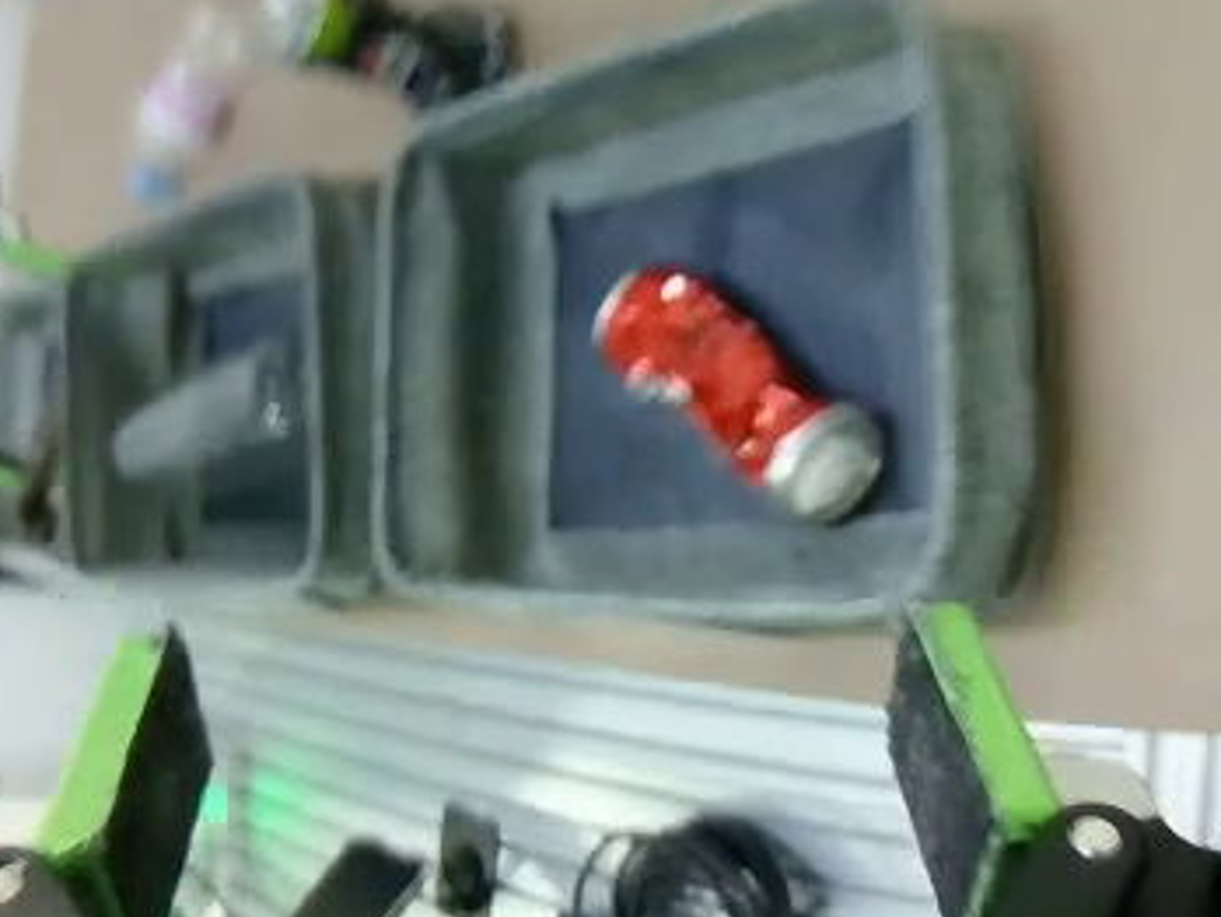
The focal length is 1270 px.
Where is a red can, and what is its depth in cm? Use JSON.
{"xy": [683, 348], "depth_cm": 50.4}
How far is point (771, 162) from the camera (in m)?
0.531
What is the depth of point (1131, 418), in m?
0.408
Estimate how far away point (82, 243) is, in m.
1.093
